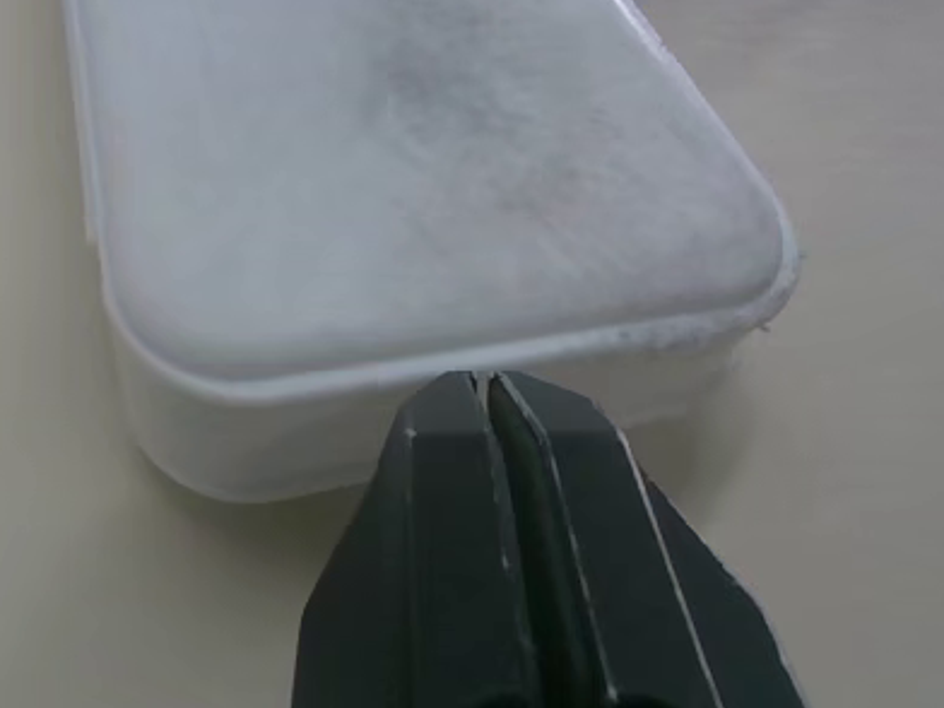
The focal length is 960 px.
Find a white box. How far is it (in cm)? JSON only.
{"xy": [396, 150], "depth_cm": 12.0}
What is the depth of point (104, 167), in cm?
11.7
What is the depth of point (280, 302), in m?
0.104
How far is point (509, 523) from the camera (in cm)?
6.7
